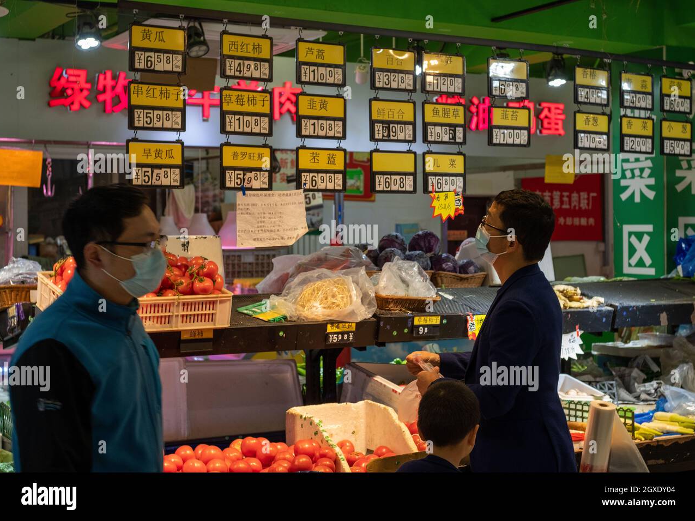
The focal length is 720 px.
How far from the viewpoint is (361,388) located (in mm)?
4308

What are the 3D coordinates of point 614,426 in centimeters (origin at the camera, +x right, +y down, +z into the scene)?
(121, 76, 328)

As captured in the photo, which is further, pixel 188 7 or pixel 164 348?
pixel 188 7

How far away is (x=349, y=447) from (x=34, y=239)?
5.30m

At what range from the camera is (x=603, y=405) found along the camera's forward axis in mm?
3272

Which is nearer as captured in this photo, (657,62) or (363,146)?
(657,62)

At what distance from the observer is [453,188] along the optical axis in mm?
5882

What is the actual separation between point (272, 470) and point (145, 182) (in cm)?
236

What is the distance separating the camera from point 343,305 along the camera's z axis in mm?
3756

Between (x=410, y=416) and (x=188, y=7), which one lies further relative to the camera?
(x=188, y=7)

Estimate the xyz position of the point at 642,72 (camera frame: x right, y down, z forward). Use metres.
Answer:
(3.19, -2.03, 7.78)

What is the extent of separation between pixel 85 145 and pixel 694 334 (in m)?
5.73

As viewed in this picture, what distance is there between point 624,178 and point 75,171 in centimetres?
615

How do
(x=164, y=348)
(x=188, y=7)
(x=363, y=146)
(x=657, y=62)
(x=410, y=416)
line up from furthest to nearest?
(x=363, y=146)
(x=657, y=62)
(x=188, y=7)
(x=410, y=416)
(x=164, y=348)

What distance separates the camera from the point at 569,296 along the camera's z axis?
4.72 m

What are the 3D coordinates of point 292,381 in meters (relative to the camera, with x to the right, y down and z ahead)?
(-0.34, 0.75, 4.47)

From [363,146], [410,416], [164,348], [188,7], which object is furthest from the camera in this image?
[363,146]

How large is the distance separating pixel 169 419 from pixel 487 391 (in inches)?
88.5

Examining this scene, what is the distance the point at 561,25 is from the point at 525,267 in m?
5.42

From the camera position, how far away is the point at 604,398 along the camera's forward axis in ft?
14.9

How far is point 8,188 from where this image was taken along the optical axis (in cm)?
716

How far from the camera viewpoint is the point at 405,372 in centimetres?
455

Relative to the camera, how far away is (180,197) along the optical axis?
799 centimetres
